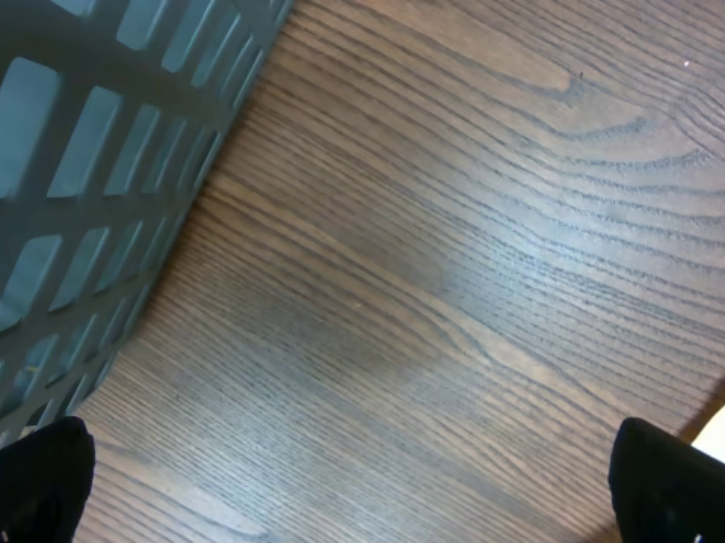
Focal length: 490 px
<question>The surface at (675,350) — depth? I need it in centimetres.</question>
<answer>Roughly 24.5 centimetres.</answer>
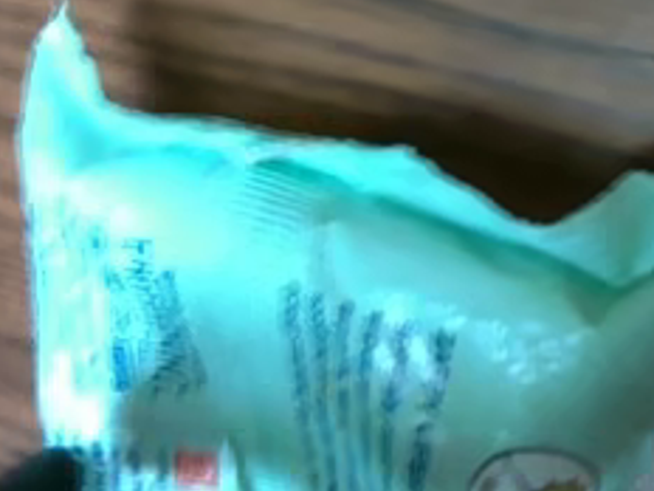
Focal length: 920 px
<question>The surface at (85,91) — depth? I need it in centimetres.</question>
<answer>Roughly 10.2 centimetres.</answer>
